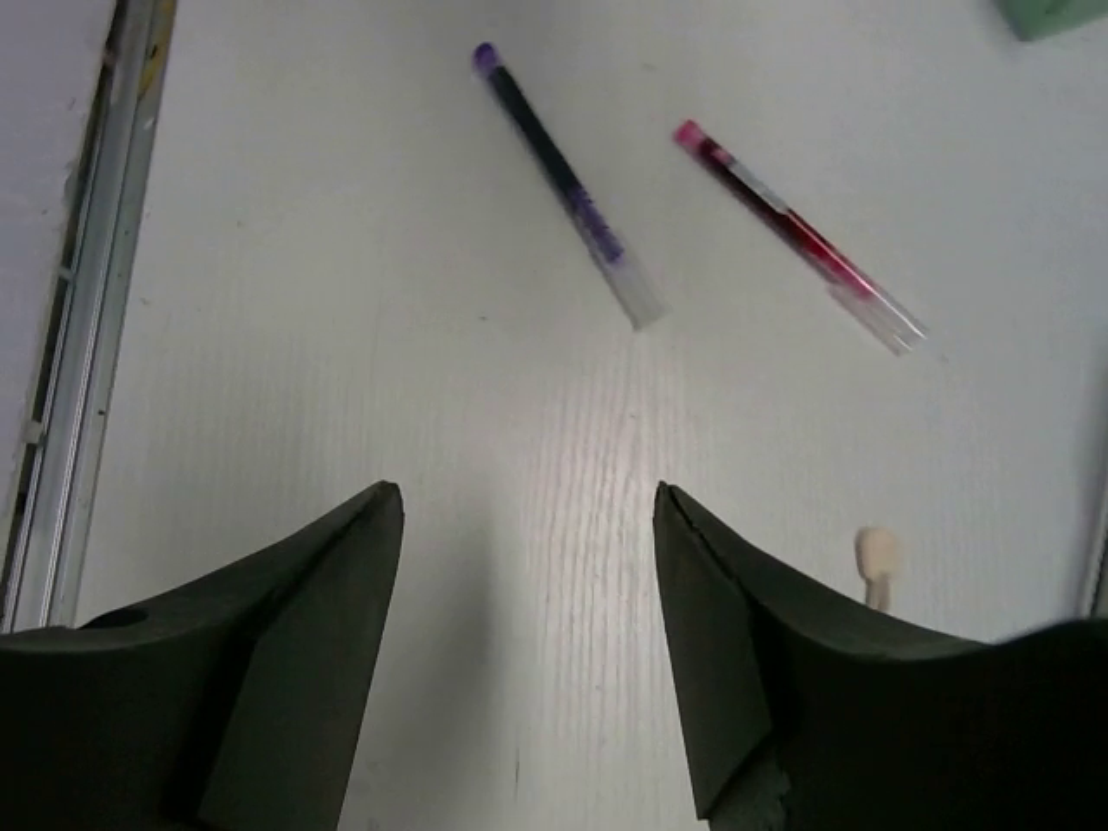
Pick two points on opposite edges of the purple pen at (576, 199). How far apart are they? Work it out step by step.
Actual size: about 14.1 cm
Edges: (481, 46), (652, 320)
Apparent size = sqrt((652 - 481)^2 + (320 - 46)^2) = 323 px
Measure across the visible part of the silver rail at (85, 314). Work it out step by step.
Actual size: about 2.2 cm
Edges: (62, 311), (123, 321)
Apparent size = sqrt((123 - 62)^2 + (321 - 311)^2) = 62 px
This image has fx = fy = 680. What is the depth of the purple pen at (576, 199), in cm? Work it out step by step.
Depth = focal length * actual size / apparent size = 680 * 14.1 / 323 = 29.7 cm
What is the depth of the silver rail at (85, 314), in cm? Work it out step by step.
Depth = focal length * actual size / apparent size = 680 * 2.2 / 62 = 24.1 cm
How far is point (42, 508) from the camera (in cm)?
23.7
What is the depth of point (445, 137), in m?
0.286
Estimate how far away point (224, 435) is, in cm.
25.0
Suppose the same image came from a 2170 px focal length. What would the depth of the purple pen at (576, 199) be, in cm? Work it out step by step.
Depth = focal length * actual size / apparent size = 2170 * 14.1 / 323 = 94.7 cm
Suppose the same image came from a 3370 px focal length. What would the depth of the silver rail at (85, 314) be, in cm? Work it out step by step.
Depth = focal length * actual size / apparent size = 3370 * 2.2 / 62 = 119.6 cm
